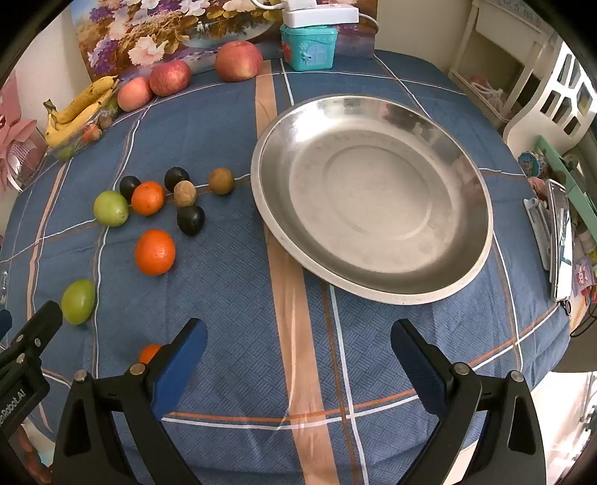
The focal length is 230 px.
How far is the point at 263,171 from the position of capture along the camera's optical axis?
0.174m

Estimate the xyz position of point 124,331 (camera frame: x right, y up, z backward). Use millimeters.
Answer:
(-156, -67, -155)

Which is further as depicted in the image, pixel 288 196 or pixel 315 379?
pixel 288 196

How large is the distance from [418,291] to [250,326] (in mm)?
122

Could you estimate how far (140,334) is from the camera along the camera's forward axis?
15.5 cm

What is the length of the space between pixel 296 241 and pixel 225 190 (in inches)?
3.32

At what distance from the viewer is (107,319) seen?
15.8cm

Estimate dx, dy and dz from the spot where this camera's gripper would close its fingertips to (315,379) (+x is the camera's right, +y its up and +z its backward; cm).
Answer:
(1.2, -5.1, -1.7)

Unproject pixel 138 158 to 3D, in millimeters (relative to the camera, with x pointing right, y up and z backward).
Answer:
(-205, 126, -223)

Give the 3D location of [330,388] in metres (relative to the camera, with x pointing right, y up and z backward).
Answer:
(0.023, -0.095, -0.144)

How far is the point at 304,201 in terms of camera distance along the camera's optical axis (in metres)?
0.194

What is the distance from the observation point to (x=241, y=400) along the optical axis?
14.0 cm

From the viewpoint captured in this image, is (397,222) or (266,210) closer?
(266,210)

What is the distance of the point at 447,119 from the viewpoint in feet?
0.808

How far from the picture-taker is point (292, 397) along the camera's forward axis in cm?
14.2

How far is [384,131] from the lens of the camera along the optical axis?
22.3 cm

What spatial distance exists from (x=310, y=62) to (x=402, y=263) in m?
0.332

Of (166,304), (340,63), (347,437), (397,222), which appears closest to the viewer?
(347,437)

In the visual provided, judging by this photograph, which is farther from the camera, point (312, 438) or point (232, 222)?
point (232, 222)

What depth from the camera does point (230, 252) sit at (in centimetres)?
18.0

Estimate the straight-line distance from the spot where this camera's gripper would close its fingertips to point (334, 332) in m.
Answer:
0.043

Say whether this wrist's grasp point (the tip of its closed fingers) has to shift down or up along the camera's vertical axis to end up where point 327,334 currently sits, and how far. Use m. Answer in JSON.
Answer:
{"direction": "down", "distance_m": 0.020}

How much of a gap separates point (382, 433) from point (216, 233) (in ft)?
0.698

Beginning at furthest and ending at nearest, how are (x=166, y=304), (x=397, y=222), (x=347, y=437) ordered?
(x=397, y=222)
(x=166, y=304)
(x=347, y=437)

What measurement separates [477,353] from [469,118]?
366 millimetres

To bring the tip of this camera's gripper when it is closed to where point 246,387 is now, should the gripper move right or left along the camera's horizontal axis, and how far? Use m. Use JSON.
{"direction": "left", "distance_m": 0.038}
